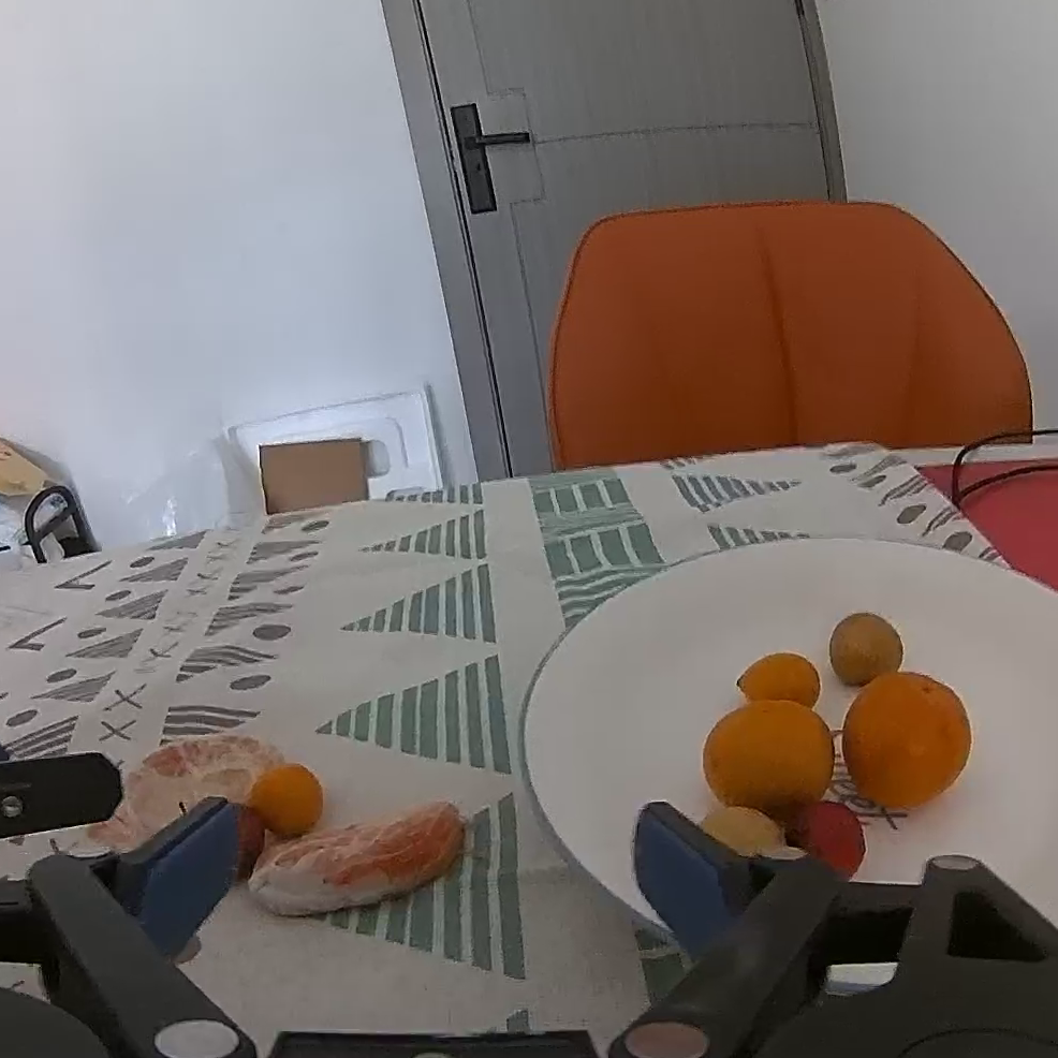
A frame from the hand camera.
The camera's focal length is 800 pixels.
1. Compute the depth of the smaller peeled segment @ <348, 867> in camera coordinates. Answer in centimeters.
22.5 cm
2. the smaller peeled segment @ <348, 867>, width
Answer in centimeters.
2.4 cm
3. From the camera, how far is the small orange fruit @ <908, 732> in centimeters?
19.5 cm
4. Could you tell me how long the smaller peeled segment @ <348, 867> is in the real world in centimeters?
6.7 cm
